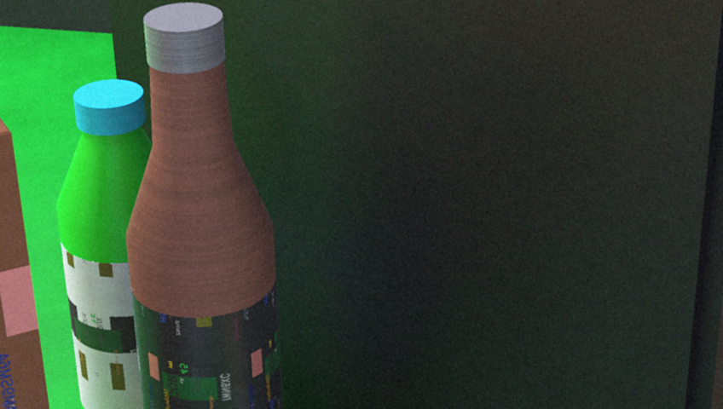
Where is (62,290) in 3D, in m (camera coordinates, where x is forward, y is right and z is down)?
(0.872, -0.165, 0.047)

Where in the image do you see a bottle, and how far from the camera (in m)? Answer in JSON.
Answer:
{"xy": [199, 234], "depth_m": 0.616}

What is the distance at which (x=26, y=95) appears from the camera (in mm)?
1105

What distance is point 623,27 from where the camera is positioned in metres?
0.49

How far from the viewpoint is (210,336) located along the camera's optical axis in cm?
63.3

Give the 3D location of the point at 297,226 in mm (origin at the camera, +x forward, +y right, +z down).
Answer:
(702, -29, 10)

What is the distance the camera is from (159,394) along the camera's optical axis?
65.3 cm

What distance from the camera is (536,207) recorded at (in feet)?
1.83

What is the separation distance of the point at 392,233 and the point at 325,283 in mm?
68

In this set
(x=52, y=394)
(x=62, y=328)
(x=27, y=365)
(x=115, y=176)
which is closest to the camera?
(x=27, y=365)

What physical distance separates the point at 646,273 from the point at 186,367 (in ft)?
0.68

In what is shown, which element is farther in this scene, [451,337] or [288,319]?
[288,319]

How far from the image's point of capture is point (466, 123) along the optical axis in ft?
1.89

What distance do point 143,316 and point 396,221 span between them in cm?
10.9

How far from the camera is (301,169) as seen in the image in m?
0.68

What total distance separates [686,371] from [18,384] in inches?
9.22

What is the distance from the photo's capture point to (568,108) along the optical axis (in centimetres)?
52.8

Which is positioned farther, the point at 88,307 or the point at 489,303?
the point at 88,307
